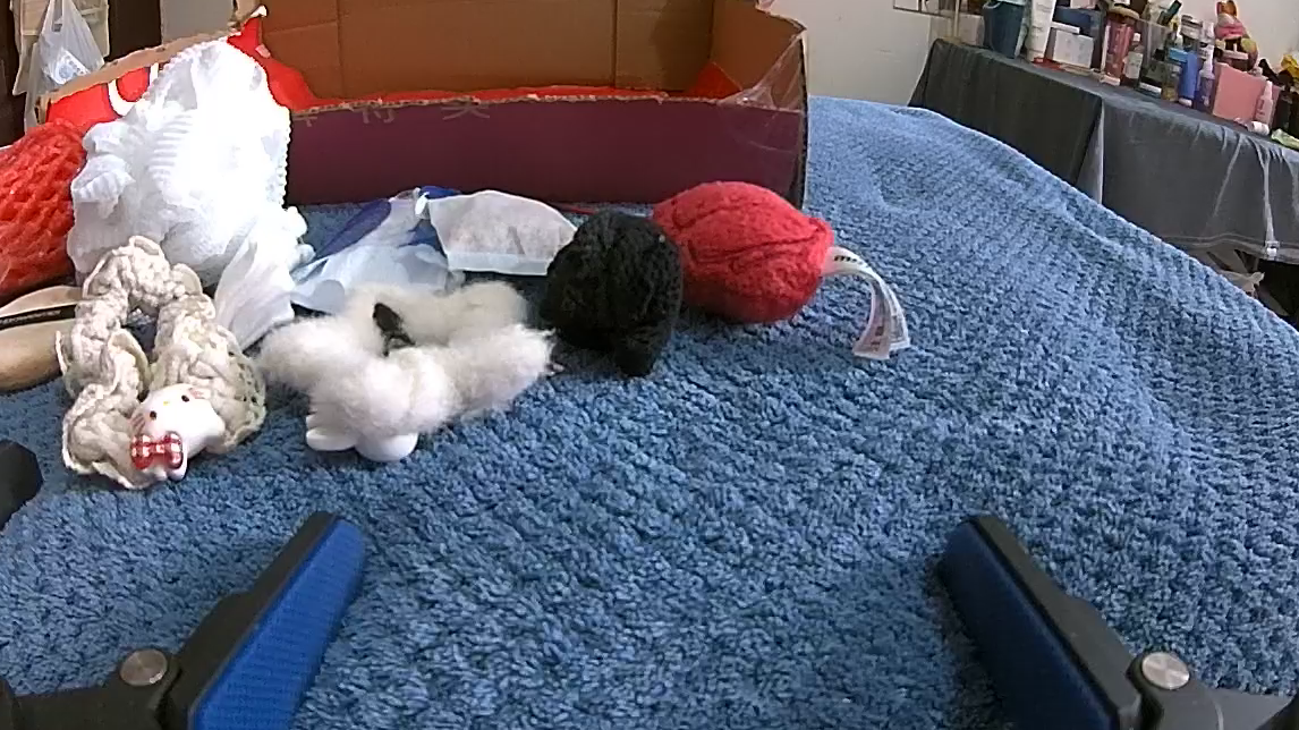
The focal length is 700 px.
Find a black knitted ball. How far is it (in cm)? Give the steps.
Position in the image: (618, 277)
Edge pixels: (584, 348), (652, 222)
Size in the image = sqrt((652 - 584)^2 + (348 - 222)^2) = 143 px
Actual size: about 3.3 cm
Depth = focal length * actual size / size in the image = 700 * 3.3 / 143 = 16.2 cm
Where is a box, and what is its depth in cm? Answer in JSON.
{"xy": [536, 51], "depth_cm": 46.1}
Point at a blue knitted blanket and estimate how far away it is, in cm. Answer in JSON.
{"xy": [650, 721], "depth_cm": 7.9}
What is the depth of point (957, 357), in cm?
16.5
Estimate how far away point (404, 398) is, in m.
0.122
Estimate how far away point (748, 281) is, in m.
0.169
